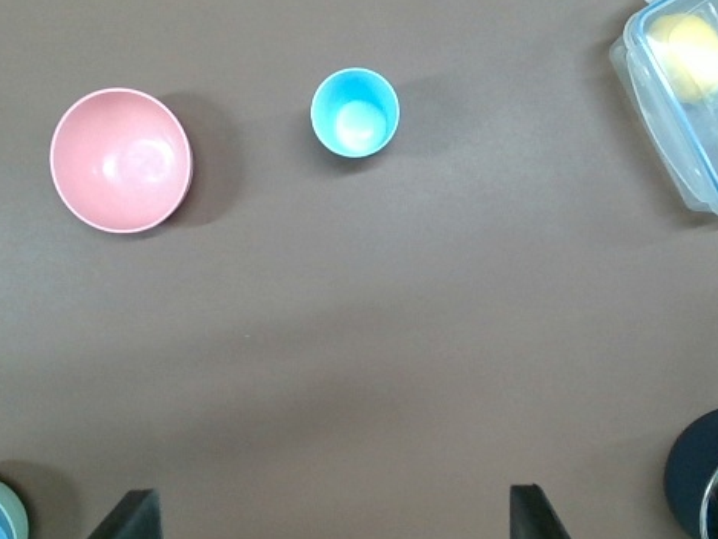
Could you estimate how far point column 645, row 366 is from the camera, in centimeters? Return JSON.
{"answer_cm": 59.1}
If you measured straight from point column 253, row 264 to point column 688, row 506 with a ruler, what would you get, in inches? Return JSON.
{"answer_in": 19.2}
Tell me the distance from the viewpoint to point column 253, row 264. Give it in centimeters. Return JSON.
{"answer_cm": 61.2}
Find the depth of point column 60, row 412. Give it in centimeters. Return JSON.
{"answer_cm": 64.3}
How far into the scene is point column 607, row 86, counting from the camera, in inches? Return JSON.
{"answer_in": 22.5}
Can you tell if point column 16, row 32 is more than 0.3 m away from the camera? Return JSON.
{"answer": true}
